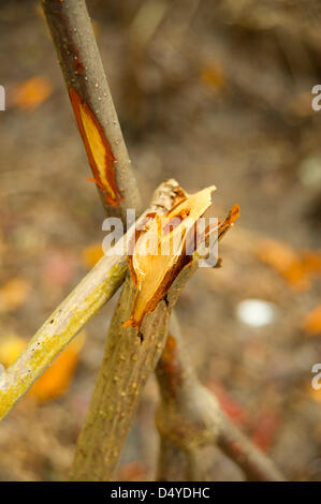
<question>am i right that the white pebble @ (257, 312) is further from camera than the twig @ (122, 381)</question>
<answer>Yes.</answer>
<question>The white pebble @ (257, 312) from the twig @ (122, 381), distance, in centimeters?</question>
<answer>30</answer>
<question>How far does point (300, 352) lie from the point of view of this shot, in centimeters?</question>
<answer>57</answer>
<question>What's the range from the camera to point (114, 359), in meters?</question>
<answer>0.31</answer>
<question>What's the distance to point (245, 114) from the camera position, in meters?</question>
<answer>0.83</answer>
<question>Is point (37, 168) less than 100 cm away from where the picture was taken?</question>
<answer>Yes.</answer>
